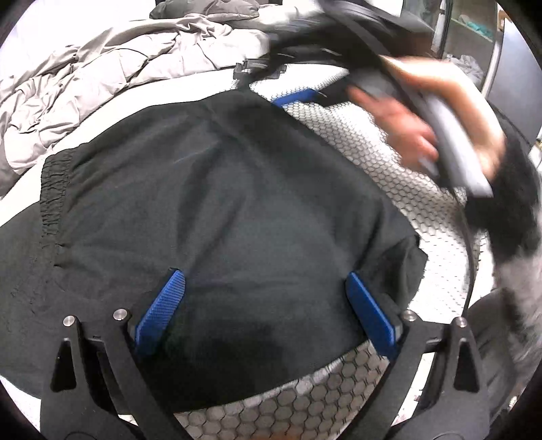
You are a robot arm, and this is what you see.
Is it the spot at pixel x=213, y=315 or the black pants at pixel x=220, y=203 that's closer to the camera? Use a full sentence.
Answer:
Of the spot at pixel x=213, y=315 and the black pants at pixel x=220, y=203, the one in front from the camera's view is the spot at pixel x=213, y=315.
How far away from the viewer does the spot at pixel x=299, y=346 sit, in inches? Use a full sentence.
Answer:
The spot at pixel x=299, y=346 lies at roughly 4.2 in from the camera.
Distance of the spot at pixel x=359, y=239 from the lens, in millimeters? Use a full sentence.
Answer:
The distance from the camera to the spot at pixel x=359, y=239 is 145 mm.
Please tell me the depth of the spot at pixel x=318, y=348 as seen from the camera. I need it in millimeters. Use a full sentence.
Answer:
The estimated depth of the spot at pixel x=318, y=348 from the camera is 103 mm.
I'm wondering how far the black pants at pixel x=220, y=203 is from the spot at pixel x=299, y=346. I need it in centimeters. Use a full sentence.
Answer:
The straight-line distance between the spot at pixel x=299, y=346 and the black pants at pixel x=220, y=203 is 11.8 cm.
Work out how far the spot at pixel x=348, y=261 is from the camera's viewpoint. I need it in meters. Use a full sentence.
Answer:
The spot at pixel x=348, y=261 is at a depth of 0.136 m.
